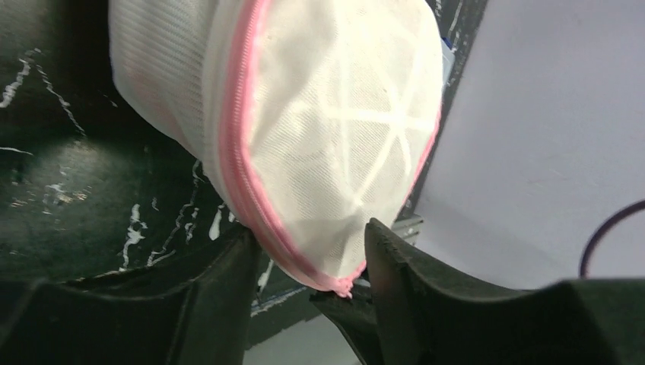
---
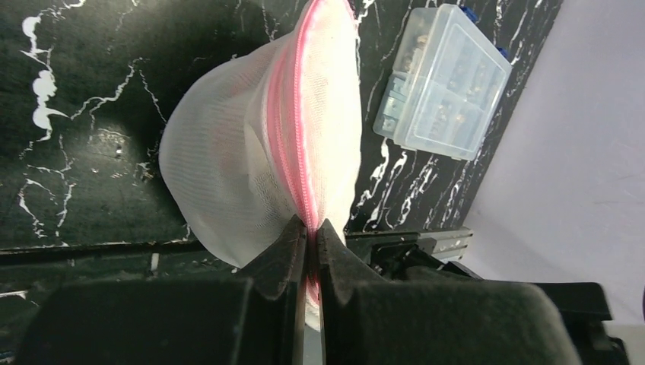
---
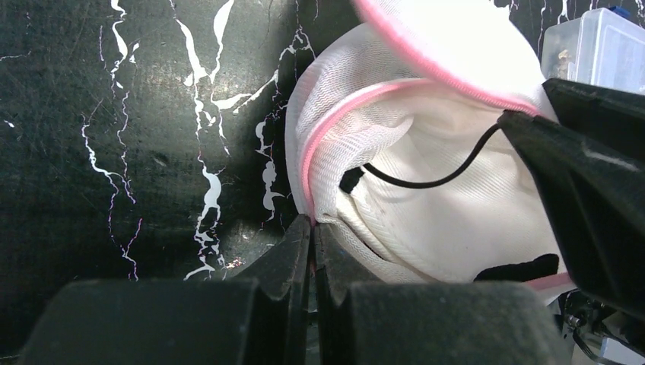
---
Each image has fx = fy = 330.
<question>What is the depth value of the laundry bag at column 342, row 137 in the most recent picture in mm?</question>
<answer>130</answer>
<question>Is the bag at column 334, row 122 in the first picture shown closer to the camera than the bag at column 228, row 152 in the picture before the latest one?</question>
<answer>yes</answer>
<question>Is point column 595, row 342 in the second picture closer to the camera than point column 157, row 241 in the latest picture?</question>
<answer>no</answer>
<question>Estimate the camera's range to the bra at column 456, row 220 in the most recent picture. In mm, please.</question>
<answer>163</answer>
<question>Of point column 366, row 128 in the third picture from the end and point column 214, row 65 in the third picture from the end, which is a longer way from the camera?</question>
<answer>point column 366, row 128 in the third picture from the end</answer>
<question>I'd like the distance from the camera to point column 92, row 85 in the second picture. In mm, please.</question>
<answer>172</answer>
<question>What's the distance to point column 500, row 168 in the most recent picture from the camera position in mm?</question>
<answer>177</answer>
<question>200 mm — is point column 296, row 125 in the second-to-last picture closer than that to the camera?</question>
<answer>yes</answer>
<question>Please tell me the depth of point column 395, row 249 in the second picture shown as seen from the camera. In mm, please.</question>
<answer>487</answer>
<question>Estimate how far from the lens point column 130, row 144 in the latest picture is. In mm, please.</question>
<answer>160</answer>
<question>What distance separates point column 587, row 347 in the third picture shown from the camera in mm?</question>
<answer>415</answer>
